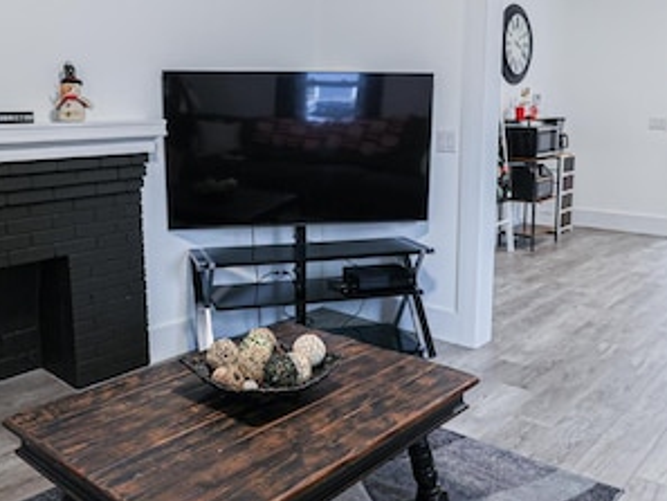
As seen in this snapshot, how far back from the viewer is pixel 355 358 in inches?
91.3

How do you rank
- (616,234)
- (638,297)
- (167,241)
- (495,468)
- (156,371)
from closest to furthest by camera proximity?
1. (156,371)
2. (495,468)
3. (167,241)
4. (638,297)
5. (616,234)

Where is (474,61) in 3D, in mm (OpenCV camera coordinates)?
(752, -1017, 3516)

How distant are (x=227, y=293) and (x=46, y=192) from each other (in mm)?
1066

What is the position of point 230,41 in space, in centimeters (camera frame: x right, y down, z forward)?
(-59, -119, 366)

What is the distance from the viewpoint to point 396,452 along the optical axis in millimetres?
1894

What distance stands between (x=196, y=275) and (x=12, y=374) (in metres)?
1.03

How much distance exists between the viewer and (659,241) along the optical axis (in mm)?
6582

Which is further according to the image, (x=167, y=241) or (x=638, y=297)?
(x=638, y=297)

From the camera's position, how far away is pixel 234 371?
1.90 metres

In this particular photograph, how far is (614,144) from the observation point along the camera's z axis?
7.04 meters

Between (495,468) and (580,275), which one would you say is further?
(580,275)

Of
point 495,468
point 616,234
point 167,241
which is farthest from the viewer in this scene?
point 616,234

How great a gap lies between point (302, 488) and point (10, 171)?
6.38ft

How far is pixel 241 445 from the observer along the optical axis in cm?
174

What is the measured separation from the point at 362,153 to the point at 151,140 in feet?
3.69

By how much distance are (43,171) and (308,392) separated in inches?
64.3

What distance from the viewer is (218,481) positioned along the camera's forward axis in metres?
1.58

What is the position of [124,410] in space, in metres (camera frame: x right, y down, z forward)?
(-0.60, 0.45, 1.91)

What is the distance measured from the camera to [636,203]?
696cm

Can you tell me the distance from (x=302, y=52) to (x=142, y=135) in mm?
1430

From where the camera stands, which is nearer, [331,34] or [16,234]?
[16,234]

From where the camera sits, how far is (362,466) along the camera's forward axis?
1793mm
